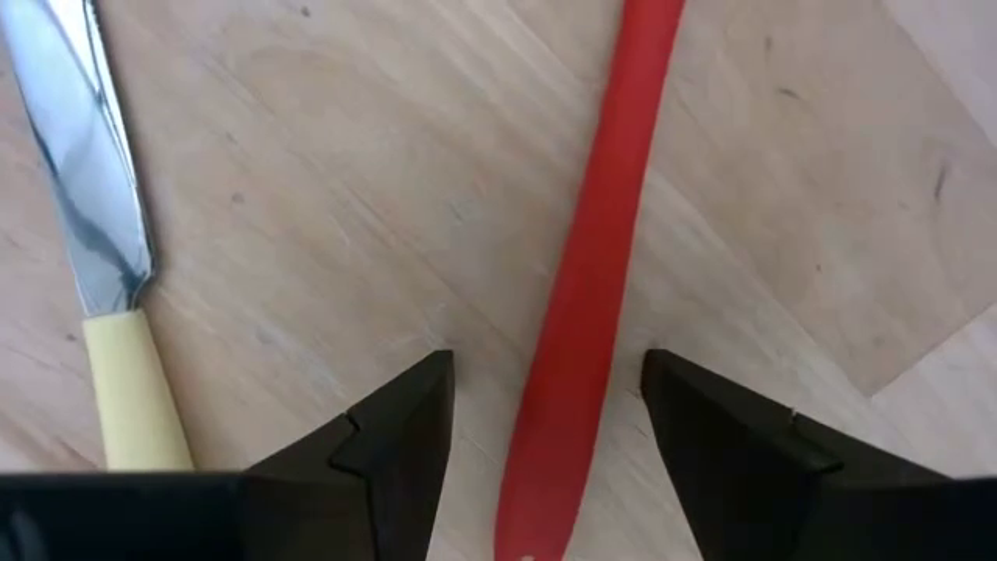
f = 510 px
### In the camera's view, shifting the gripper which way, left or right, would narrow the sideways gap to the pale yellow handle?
left

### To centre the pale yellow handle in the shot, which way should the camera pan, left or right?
left

